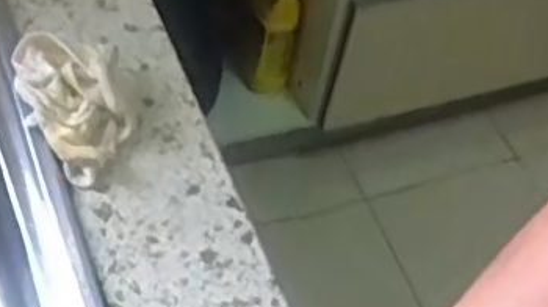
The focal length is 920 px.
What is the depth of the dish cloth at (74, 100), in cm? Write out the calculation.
Edge pixels: (29, 32), (94, 186)
Physical size ≈ 11.4 cm
Size in the image = √((94 - 29)² + (186 - 32)²) = 167 px
Distance from the camera = focal length × physical size / size in the image = 920 × 11.4 / 167 = 62.8 cm
